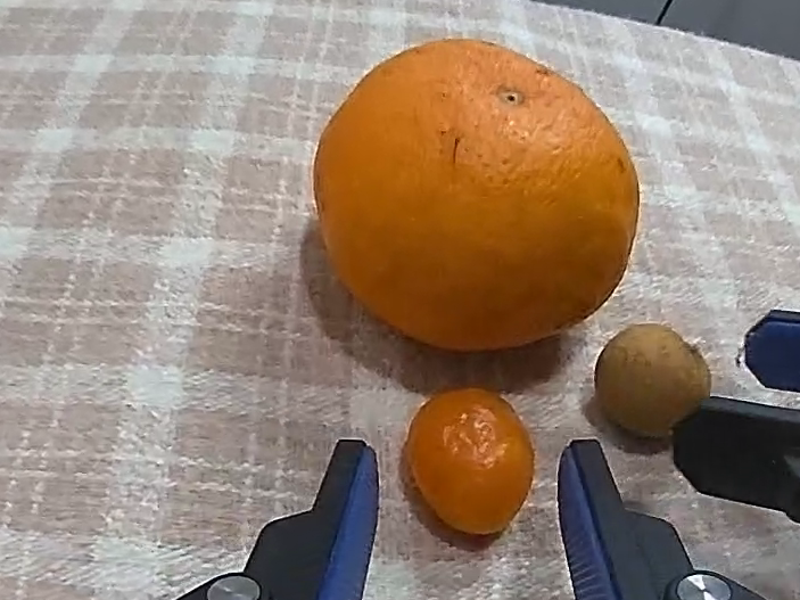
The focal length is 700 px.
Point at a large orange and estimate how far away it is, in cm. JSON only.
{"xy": [479, 199], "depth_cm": 12.6}
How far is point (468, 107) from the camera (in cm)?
13.2
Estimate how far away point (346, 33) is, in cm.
23.2
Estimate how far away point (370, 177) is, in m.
0.130
